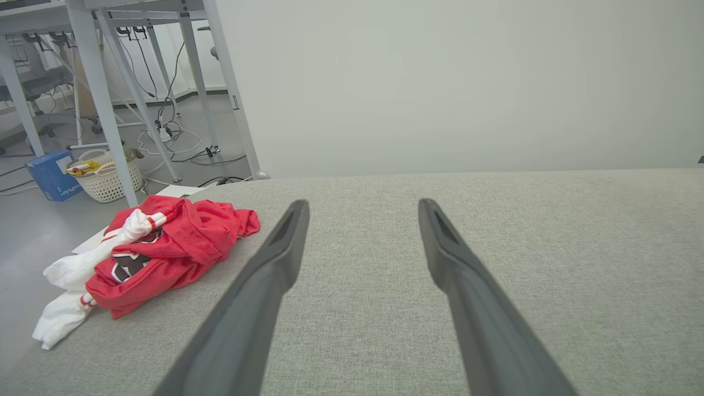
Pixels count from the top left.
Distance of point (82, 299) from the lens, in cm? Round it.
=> about 26 cm
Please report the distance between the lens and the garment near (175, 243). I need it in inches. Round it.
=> about 10 in
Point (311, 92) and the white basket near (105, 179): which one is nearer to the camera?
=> point (311, 92)
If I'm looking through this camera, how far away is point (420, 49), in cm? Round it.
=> about 54 cm
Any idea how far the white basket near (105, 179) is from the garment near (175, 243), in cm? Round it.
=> about 119 cm
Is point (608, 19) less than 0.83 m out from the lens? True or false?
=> true
